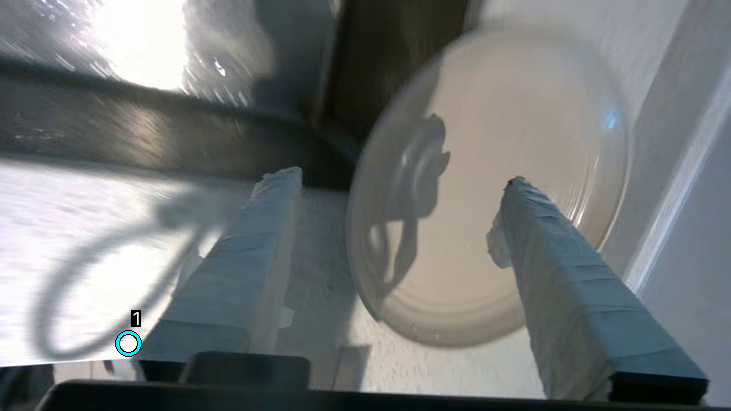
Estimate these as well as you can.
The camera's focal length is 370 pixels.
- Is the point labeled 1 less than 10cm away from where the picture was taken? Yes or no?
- No.
